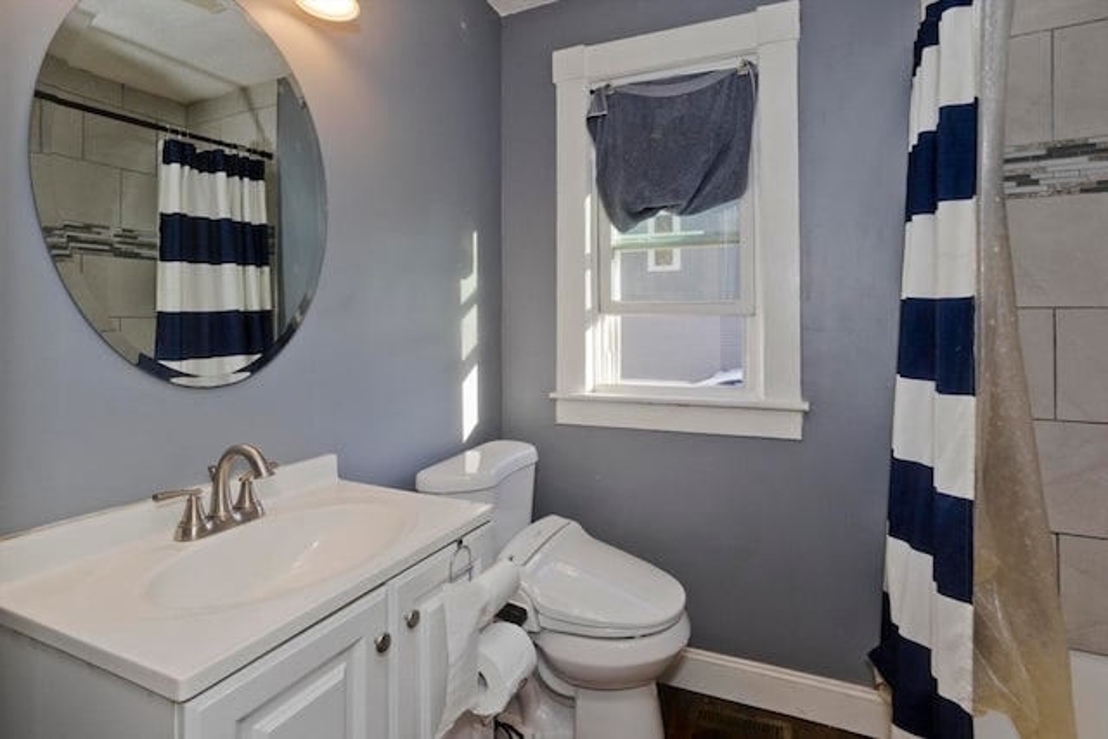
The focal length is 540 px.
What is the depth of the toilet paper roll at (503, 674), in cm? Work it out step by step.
Edges: (506, 622), (495, 716)
True size ≈ 19.5 cm
Size in pixels = √((506 - 495)² + (716 - 622)²) = 95 px
Depth = focal length × true size / size in pixels = 540 × 19.5 / 95 = 110.8 cm
